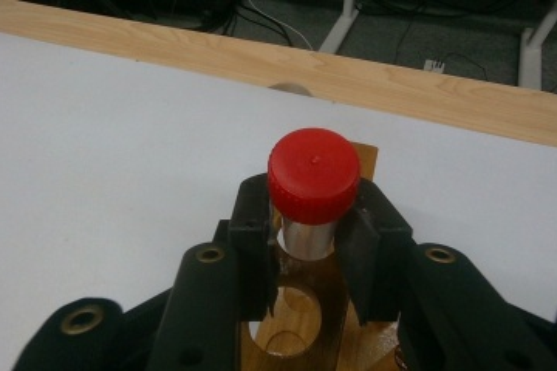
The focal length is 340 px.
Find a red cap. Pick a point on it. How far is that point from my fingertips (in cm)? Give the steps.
Where the fingertips would meet: pixel (298, 204), depth ≈ 11.2 cm
Red cap: pixel (314, 158), depth ≈ 8.0 cm
Forward = object depth − fingertip depth = 8.0 − 11.2 = -3.2 cm
Right of the fingertips ≈ 0.1 cm
Down from the fingertips ≈ -1.3 cm
Straight-line distance = √(forward² + right² + down²) = √((-3.2)² + 0.1² + (-1.3)²) = 3.5 cm
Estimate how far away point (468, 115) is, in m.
0.293
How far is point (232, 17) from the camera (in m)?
1.631
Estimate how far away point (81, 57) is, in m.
0.341
